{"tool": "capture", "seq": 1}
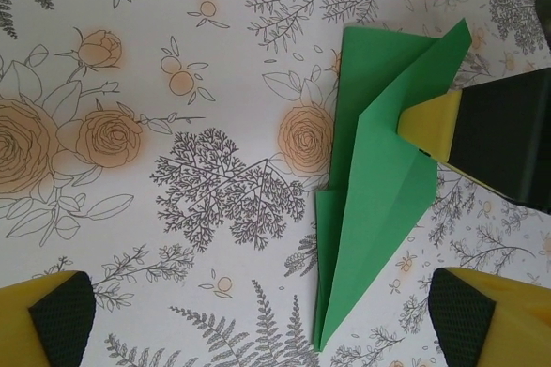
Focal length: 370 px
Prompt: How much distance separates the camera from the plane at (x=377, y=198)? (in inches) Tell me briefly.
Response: 8.1in, roughly.

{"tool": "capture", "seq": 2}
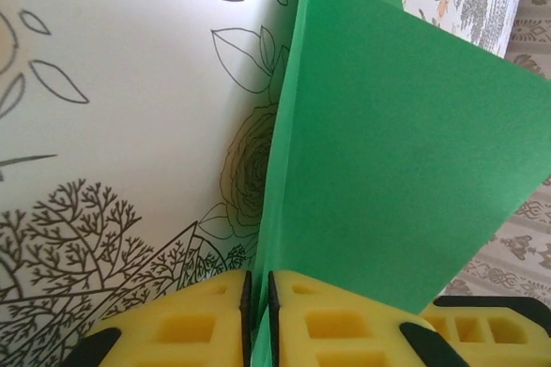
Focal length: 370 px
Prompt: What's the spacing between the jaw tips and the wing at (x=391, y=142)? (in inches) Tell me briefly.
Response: About 2.0in.

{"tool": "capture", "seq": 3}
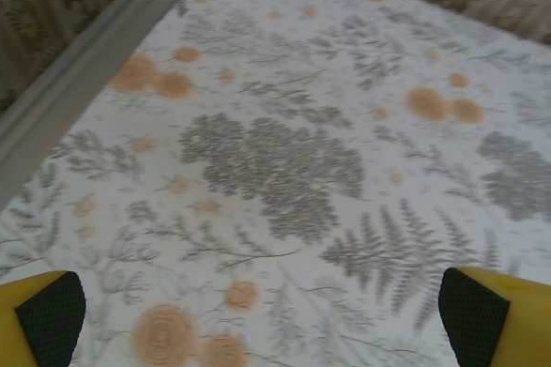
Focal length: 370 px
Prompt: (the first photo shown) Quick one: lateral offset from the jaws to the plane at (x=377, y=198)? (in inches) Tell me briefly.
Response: Approximately 2.7in right.

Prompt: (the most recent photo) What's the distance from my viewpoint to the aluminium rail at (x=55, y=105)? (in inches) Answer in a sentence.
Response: I'd say 12.3in.

